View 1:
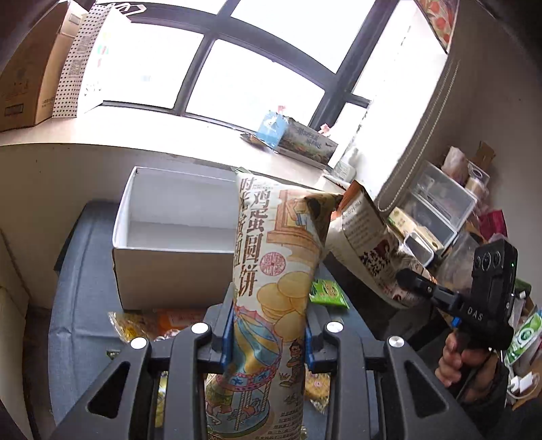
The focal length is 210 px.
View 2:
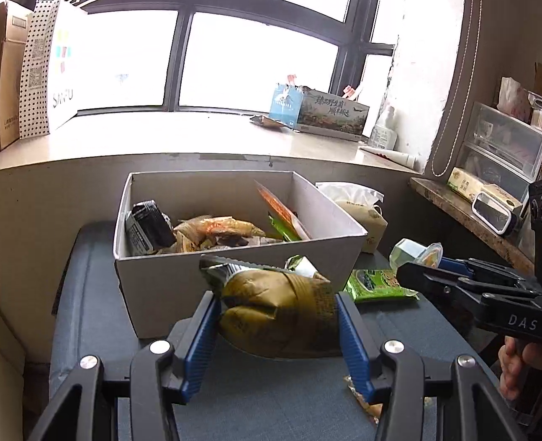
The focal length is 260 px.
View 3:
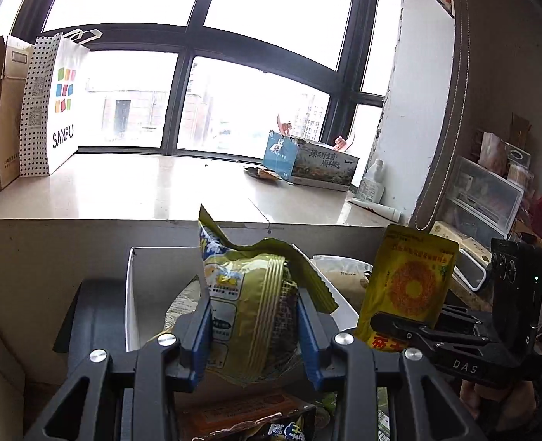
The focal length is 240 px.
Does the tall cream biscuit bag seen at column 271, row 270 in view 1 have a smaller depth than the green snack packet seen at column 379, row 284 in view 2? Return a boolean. true
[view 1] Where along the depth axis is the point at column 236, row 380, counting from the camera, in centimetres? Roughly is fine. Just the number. 7
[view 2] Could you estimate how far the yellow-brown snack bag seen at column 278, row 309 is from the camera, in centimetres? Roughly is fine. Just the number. 9
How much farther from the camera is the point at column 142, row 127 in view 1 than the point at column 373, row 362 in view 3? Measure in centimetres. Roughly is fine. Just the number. 39
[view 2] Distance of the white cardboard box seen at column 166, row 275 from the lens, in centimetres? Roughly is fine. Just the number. 22
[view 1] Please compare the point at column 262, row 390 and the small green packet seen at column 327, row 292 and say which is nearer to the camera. point at column 262, row 390
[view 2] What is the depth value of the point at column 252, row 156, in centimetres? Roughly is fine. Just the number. 49
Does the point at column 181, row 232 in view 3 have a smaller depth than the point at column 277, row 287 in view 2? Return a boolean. false
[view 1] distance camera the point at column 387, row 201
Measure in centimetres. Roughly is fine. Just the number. 77
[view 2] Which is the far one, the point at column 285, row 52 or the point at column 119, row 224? point at column 285, row 52
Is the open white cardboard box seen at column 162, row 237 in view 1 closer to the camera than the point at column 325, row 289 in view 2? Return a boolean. false
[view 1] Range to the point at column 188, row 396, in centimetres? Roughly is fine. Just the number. 4
